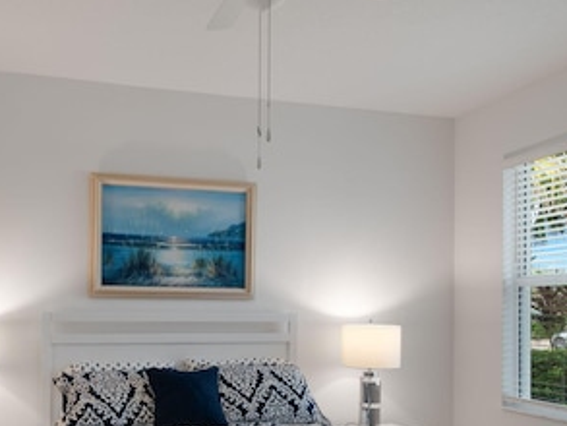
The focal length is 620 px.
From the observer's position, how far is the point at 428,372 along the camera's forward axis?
13.9ft

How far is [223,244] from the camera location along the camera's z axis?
379 centimetres

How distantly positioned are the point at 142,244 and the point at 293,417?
1314mm

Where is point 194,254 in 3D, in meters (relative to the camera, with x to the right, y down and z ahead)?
(-0.55, 0.26, 3.71)

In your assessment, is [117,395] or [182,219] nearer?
[117,395]

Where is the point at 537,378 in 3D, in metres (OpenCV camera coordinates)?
(1.47, 0.99, 3.79)

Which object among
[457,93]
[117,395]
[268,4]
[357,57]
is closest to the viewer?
[268,4]

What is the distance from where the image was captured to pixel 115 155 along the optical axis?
3611mm

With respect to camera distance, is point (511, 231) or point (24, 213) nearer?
point (24, 213)

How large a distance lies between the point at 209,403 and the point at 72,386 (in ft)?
2.32

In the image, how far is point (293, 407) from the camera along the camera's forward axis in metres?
3.26

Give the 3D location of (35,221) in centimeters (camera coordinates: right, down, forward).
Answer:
(-140, 5, 336)

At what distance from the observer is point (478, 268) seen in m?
4.22

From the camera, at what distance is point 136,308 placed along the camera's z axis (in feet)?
11.6

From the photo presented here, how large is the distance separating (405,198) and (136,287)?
6.32ft

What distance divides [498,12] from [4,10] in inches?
85.1

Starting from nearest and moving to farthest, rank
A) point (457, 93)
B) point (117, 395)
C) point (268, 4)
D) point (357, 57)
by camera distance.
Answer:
point (268, 4) < point (117, 395) < point (357, 57) < point (457, 93)

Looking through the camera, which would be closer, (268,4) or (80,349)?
(268,4)

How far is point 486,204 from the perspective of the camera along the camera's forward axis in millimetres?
4235

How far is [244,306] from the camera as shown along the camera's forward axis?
12.4ft

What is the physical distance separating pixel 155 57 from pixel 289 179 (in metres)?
1.18

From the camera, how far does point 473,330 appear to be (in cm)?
419

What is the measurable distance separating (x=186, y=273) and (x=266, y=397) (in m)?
0.91
